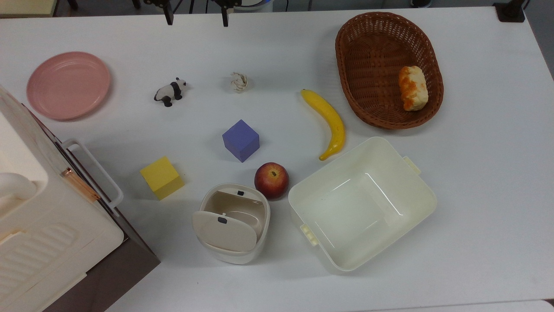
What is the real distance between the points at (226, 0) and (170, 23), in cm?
10.7
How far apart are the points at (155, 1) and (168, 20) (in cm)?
3.8
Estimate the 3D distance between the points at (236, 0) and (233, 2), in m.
0.007
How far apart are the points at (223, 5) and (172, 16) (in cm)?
9.9
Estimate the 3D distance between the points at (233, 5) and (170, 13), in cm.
11.0
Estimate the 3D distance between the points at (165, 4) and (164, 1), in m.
0.008
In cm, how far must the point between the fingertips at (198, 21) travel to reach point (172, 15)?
4.3
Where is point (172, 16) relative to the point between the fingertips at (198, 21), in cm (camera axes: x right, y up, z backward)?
-4.2, 0.6, 0.8
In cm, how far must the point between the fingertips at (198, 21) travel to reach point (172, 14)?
4.4
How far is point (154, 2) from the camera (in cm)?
60.6
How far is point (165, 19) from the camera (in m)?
0.64
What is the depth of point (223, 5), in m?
0.60
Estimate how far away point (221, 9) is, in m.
0.61
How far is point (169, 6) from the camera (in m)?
0.62
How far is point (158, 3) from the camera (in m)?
0.60
